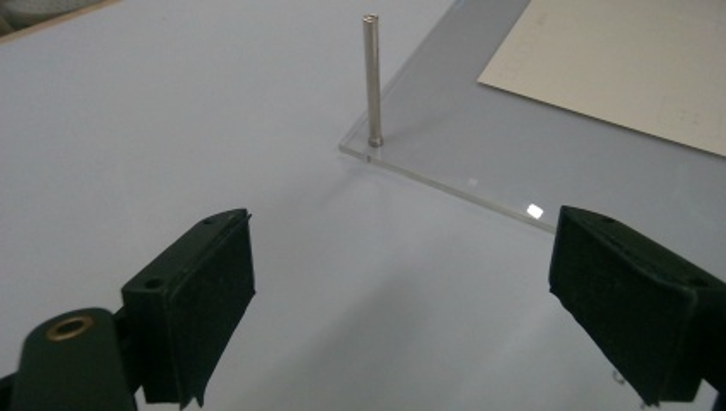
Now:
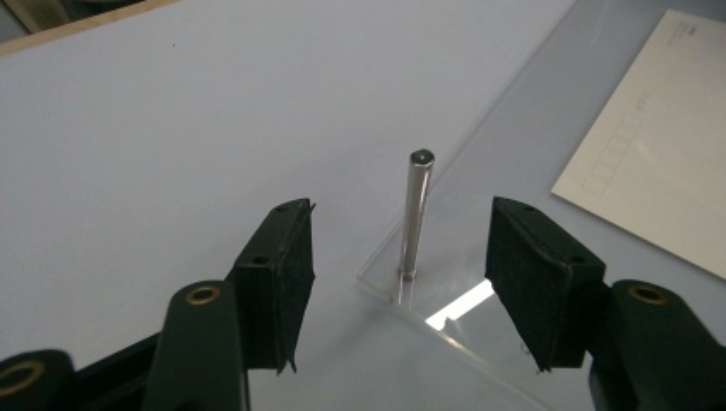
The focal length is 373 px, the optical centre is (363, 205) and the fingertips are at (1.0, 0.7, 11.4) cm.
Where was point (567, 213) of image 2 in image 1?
[490, 94]
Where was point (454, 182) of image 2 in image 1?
[406, 83]
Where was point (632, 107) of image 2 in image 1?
[534, 22]
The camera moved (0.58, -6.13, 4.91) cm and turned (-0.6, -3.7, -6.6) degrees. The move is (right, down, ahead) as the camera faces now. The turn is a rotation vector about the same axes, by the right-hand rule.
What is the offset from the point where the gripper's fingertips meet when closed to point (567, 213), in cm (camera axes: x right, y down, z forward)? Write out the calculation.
Same point in image 1: (490, 94)
Lens distortion: small
Without the rotation = (490, 94) rotated by (0.6, 3.7, 6.6) degrees = (531, 104)
Shift in y = 104 - 213 = -109 px
Pixels from centre = 104 - 205 = -101 px
Depth = (focal length · move down - pixels from centre · move ahead) / shift = (373 · (-6.13) - (-101) · 4.91) / (-109) = (-2286.49 - (-495.91)) / (-109) = -1790.58 / (-109) = 16.4 cm
Right of the camera = (x - centre x) · depth / focal length = (567 - 363) · 16.4 / 373 = 9.0 cm
Down from the camera = (y - centre y) · depth / focal length = (213 - 205) · 16.4 / 373 = 0.4 cm
Offset = (right, down, depth) - fingertips = (9.0, 0.4, 16.4) - (1.0, 0.7, 11.4) = (8.0, -0.3, 5.0) cm
Between the fingers? no
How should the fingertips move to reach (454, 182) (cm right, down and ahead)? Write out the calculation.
Same point in image 1: (406, 83)
Lens distortion: small
Without the rotation = (406, 83) rotated by (0.6, 3.7, 6.6) degrees = (445, 85)
Shift in y = 85 - 182 = -97 px
Pixels from centre = 85 - 205 = -120 px
Depth = (focal length · move down - pixels from centre · move ahead) / shift = (373 · (-6.13) - (-120) · 4.91) / (-97) = (-2286.49 - (-589.2)) / (-97) = -1697.29 / (-97) = 17.5 cm
Right of the camera = (x - centre x) · depth / focal length = (454 - 363) · 17.5 / 373 = 4.3 cm
Down from the camera = (y - centre y) · depth / focal length = (182 - 205) · 17.5 / 373 = -1.1 cm
Offset = (right, down, depth) - fingertips = (4.3, -1.1, 17.5) - (1.0, 0.7, 11.4) = (3.3, -1.8, 6.1) cm
Between the fingers? no
